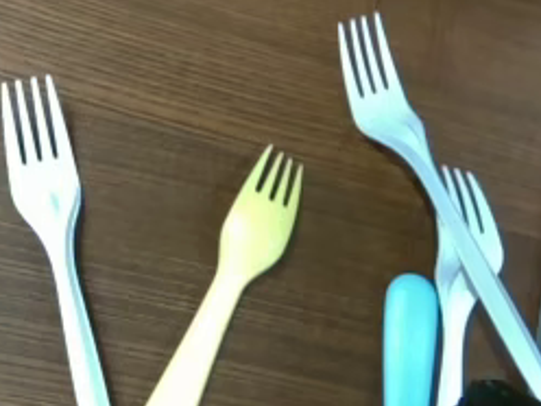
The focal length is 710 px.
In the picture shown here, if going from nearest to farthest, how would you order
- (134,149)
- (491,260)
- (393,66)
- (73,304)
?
(73,304) < (134,149) < (491,260) < (393,66)

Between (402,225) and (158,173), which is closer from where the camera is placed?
(158,173)

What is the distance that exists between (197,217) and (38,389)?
3.53 inches

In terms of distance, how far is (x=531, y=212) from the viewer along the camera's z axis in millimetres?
331

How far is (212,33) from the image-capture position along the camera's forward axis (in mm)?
301

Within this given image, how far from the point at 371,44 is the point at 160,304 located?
5.80 inches

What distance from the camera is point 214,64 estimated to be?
0.299m

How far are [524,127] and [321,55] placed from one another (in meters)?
0.097

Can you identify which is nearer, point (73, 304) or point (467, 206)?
point (73, 304)

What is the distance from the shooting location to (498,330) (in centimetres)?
29.5

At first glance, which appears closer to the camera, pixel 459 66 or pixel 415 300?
pixel 415 300

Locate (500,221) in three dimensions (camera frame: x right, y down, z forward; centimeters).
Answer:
(9.5, 0.7, 32.5)

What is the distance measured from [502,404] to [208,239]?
197mm

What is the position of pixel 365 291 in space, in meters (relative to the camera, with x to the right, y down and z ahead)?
(0.036, 0.035, 0.300)

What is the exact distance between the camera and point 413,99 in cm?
32.4

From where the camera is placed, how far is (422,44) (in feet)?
1.086

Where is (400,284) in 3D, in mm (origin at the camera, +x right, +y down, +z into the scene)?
(50, 32, 300)

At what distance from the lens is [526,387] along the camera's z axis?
0.312 meters

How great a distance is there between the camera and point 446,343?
0.299 metres

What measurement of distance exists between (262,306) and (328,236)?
0.132 feet

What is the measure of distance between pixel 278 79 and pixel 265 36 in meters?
0.020

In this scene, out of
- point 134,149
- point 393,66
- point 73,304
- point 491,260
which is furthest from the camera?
point 393,66

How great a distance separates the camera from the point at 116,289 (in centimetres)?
26.9
